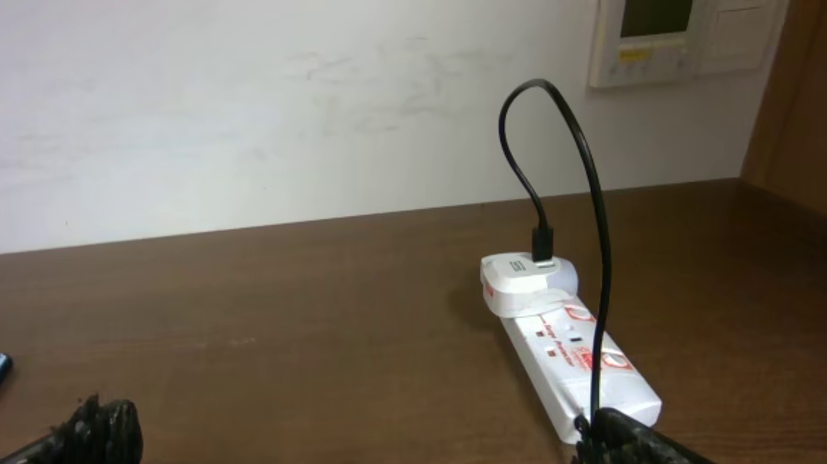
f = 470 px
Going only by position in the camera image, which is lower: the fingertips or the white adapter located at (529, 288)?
The fingertips.
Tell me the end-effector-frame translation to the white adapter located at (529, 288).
123 mm to the right / 99 mm down / 243 mm forward.
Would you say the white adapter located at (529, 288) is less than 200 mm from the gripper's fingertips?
No.
